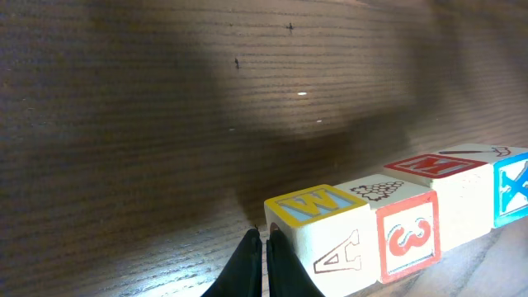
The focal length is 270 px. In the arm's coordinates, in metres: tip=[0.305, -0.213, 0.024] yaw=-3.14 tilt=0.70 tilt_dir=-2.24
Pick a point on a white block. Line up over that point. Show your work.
White block: at (325, 219)
Going straight down, the gripper lands at: (230, 226)
Error right in the picture: about 0.011 m
Error up in the picture: about 0.011 m
Picture right, in the arm's axes = (cos(yaw), sin(yaw)) = (cos(-3.14), sin(-3.14)) = (-1.000, -0.002)
Picture up, in the arm's axes = (-sin(yaw), cos(yaw)) = (0.002, -1.000)
Move = error right * picture right + error up * picture up = 0.011 * (-1.000, -0.002) + 0.011 * (0.002, -1.000) = (-0.011, -0.011) m
New position = tip + move = (0.305, -0.213) + (-0.011, -0.011) = (0.294, -0.224) m
Length of the move = sqrt((-0.011)^2 + (-0.011)^2) = 0.016 m
Lined up before the move (within 0.02 m)? 0.016 < 0.02, so yes
